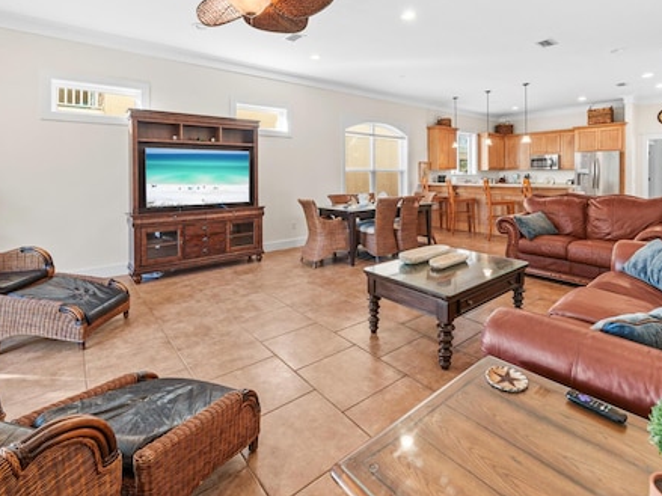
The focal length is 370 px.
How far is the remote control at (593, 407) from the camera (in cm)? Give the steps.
Edges: (566, 393), (627, 421)
Physical size across the view ≈ 19.4 cm
Size in pixels = √((627 − 566)² + (421 − 393)²) = 67 px
Distance from the camera = focal length × physical size ÷ size in pixels = 370 × 19.4 ÷ 67 = 107.1 cm
